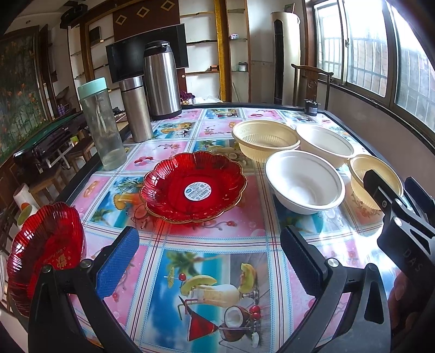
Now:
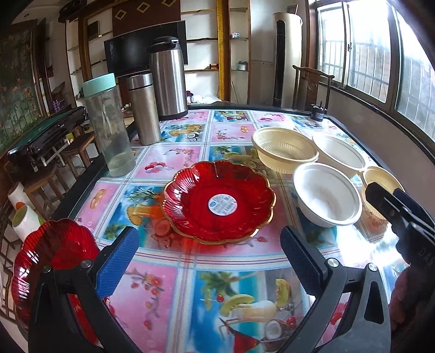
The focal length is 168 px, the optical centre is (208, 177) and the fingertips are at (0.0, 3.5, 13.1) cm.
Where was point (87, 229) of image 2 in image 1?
[78, 213]
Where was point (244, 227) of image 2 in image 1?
[214, 210]
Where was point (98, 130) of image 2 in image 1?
[93, 129]
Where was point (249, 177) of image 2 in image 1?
[225, 166]
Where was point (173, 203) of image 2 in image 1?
[150, 188]
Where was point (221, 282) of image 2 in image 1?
[186, 262]
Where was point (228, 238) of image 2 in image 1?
[195, 219]
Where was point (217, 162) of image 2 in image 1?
[196, 153]
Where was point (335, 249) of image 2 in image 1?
[315, 238]
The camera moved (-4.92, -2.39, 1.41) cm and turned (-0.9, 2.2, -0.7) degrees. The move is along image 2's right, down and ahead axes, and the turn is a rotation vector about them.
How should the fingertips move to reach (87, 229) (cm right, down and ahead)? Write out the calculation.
In image 1: (78, 213)
Lens distortion: too large to triangulate
Depth by eye: about 16.0 cm
Right of the camera: about -14.9 cm
Down from the camera: about 6.4 cm
From the fingertips = (right, down, depth) - fingertips = (-14.9, 6.4, 16.0) - (0.0, 3.5, 13.1) = (-14.9, 2.9, 2.9) cm
Would closing now pinch that exact spot? no
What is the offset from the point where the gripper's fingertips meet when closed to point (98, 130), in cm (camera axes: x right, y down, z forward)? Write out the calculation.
In image 1: (93, 129)
Lens distortion: too large to triangulate
Depth by eye: about 25.4 cm
Right of the camera: about -20.5 cm
Down from the camera: about -8.9 cm
From the fingertips = (right, down, depth) - fingertips = (-20.5, -8.9, 25.4) - (0.0, 3.5, 13.1) = (-20.5, -12.4, 12.3) cm
Would closing now pinch that exact spot? no
